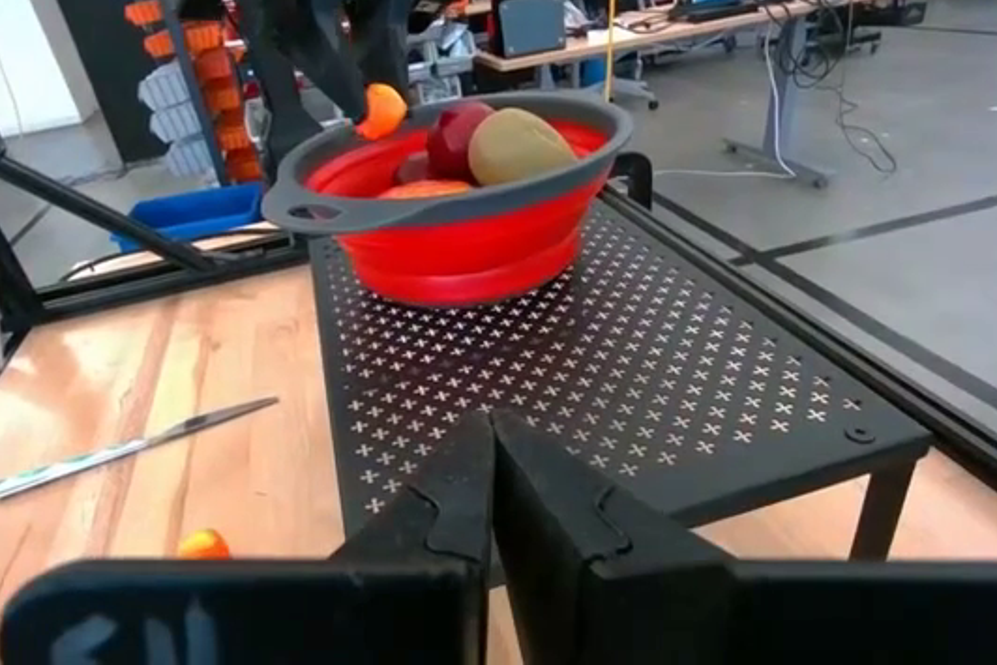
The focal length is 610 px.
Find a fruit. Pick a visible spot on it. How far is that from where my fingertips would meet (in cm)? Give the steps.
Where the fingertips would meet: at (484, 434), depth ≈ 10.9 cm
Fruit: at (521, 148), depth ≈ 31.0 cm
Forward = object depth − fingertip depth = 31.0 − 10.9 = 20.1 cm
Right of the fingertips ≈ 3.9 cm
Down from the fingertips ≈ -11.2 cm
Straight-line distance = √(forward² + right² + down²) = √(20.1² + 3.9² + (-11.2)²) = 23.3 cm
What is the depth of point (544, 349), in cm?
30.0
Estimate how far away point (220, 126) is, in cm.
257.7
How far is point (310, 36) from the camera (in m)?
0.33
